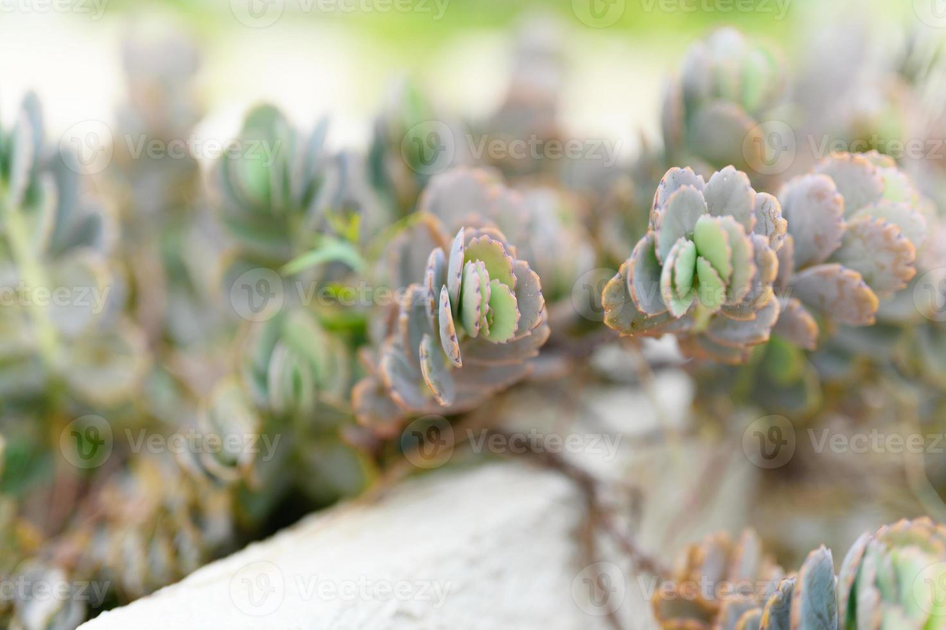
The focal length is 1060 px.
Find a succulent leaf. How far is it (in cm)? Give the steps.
Location: (813, 217)
Edges: (810, 174), (816, 263)
Apparent size = sqrt((816 - 810)^2 + (263 - 174)^2) = 89 px
True size: about 2.9 cm
Distance from the camera = focal length * true size / apparent size = 1060 * 2.9 / 89 = 34.5 cm
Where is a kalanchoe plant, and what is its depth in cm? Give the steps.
Location: (456, 330)
Edges: (380, 430), (515, 248)
Apparent size = sqrt((515 - 380)^2 + (430 - 248)^2) = 227 px
True size: about 7.2 cm
Distance from the camera = focal length * true size / apparent size = 1060 * 7.2 / 227 = 33.6 cm
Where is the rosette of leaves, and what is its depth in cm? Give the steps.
Location: (844, 260)
Edges: (793, 388), (878, 153)
Apparent size = sqrt((878 - 793)^2 + (388 - 153)^2) = 250 px
True size: about 8.1 cm
Distance from the camera = focal length * true size / apparent size = 1060 * 8.1 / 250 = 34.3 cm
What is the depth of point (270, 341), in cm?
38.7
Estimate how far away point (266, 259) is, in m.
0.42
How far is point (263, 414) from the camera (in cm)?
37.9
